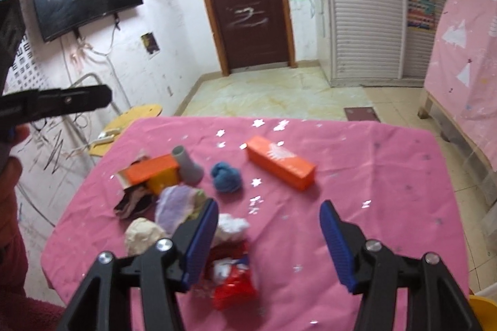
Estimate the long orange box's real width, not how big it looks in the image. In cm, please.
Approx. 3.4 cm.
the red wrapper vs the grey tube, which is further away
The grey tube.
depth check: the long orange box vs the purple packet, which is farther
The long orange box.
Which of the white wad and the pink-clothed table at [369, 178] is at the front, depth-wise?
The white wad.
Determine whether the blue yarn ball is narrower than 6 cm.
Yep.
